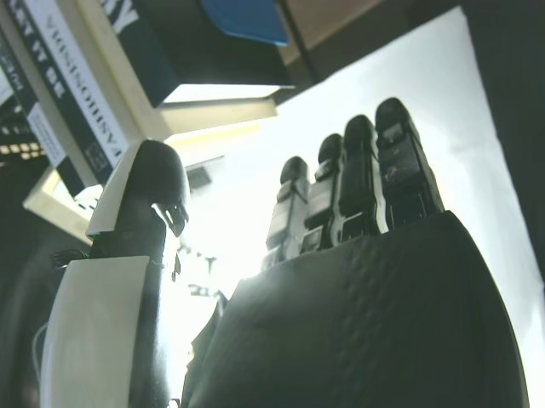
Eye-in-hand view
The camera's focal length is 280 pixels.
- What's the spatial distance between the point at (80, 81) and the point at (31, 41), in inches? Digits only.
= 2.7
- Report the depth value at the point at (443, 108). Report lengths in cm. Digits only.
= 41.4
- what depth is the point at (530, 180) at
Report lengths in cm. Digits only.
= 40.5
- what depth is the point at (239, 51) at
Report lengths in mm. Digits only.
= 249
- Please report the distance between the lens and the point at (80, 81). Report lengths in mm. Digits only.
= 217
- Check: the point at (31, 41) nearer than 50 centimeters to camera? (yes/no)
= Yes
